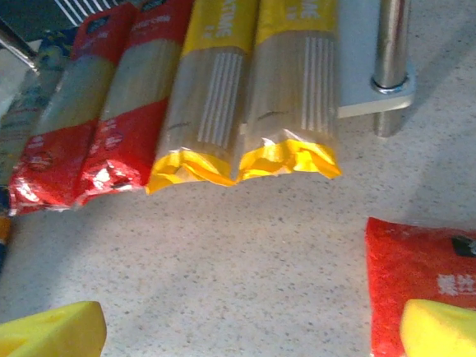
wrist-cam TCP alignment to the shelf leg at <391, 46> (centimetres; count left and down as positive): [-10, -7]
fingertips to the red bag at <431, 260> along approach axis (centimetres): 11
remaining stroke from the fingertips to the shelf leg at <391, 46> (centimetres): 19
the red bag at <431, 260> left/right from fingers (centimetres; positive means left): -13
